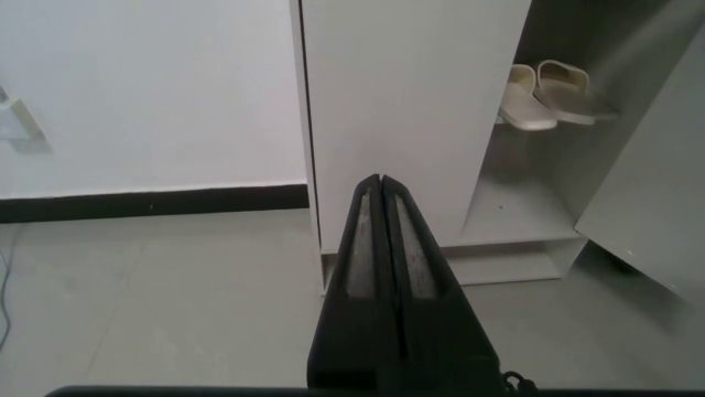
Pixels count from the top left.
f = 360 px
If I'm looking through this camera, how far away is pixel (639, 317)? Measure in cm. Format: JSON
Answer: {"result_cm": 71.2}
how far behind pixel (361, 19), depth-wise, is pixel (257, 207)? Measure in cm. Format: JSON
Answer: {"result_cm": 50.8}
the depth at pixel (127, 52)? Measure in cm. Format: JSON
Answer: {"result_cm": 63.4}
